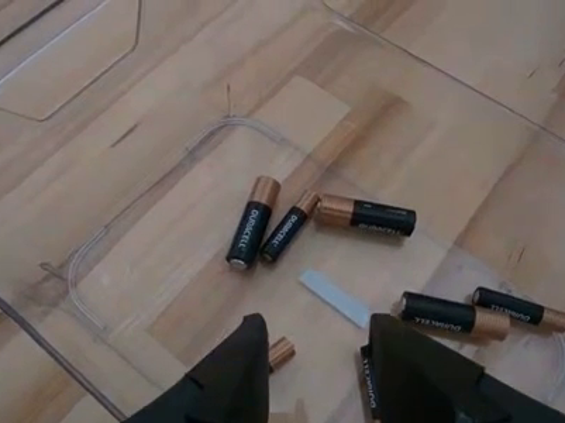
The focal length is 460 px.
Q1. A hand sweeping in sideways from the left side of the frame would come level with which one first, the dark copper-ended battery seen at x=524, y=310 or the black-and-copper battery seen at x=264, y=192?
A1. the black-and-copper battery

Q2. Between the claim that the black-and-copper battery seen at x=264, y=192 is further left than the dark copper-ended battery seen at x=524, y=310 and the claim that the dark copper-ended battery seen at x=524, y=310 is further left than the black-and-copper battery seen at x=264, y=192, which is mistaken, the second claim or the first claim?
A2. the second claim

